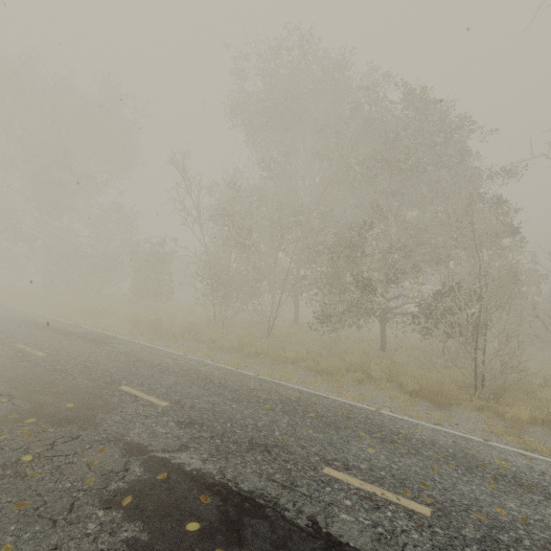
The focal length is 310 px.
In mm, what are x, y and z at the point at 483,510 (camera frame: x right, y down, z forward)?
(2907, 3279, 4365)

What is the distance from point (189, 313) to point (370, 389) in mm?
14748

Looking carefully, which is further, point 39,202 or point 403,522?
point 39,202

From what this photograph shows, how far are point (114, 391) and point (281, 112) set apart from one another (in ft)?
53.6

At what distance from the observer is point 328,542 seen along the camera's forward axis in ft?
11.5

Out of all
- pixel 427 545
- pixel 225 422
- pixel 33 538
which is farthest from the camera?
pixel 225 422

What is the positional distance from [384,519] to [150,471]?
319cm

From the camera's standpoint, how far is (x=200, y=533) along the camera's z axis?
3480mm

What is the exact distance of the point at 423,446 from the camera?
610 centimetres

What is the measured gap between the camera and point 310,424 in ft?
21.1

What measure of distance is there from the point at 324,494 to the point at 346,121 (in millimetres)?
14428

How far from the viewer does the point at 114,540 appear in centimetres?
329

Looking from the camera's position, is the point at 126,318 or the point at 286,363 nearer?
the point at 286,363

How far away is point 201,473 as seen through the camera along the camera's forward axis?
4.46 metres

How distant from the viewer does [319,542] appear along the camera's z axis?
138 inches

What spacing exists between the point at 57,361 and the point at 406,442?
894 centimetres

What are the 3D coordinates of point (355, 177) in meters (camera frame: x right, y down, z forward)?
(3.77, -4.60, 14.29)

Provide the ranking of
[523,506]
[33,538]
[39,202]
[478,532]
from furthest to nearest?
[39,202], [523,506], [478,532], [33,538]

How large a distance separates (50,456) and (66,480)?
0.69m

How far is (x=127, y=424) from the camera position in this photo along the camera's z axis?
18.3 ft

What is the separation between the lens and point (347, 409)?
25.1 feet

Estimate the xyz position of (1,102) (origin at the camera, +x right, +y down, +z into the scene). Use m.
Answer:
(-19.82, -12.56, 21.87)

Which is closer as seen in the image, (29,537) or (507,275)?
(29,537)
